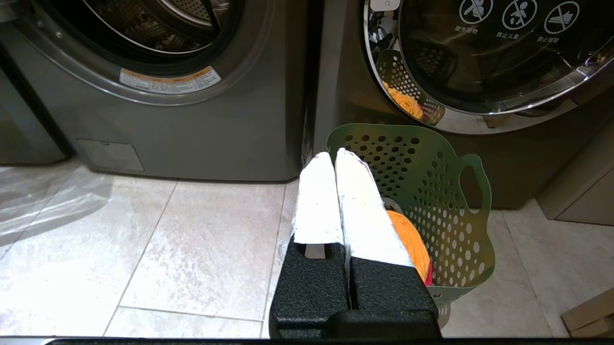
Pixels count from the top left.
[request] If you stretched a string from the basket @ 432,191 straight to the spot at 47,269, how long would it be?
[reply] ~94.7 cm
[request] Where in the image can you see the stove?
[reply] I can't see the stove here.
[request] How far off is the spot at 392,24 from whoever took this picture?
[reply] Looks like 57.4 cm.
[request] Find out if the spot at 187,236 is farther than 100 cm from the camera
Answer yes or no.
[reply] no
